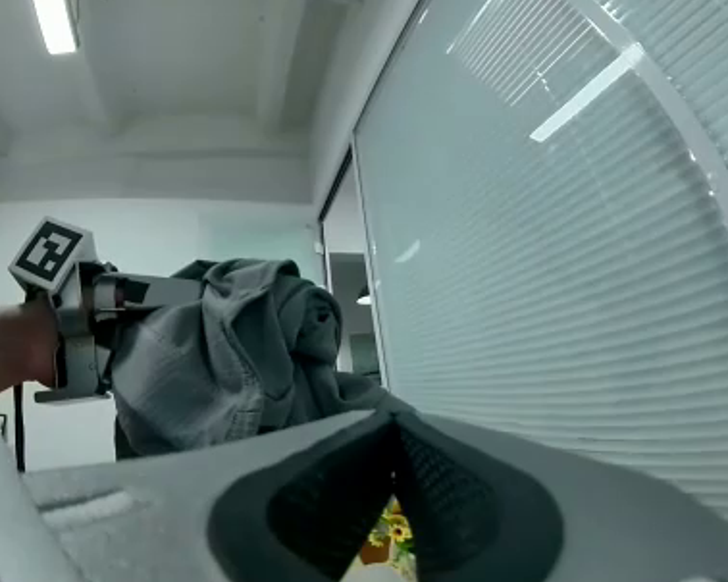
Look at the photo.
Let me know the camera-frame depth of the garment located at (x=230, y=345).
About 0.188 m from the camera.
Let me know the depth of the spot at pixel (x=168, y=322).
About 0.195 m from the camera.
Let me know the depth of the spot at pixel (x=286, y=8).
About 1.485 m from the camera.
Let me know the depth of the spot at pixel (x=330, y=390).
About 0.240 m from the camera.
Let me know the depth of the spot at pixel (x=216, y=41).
About 1.750 m from the camera.
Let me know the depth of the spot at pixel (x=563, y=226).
About 0.453 m from the camera.
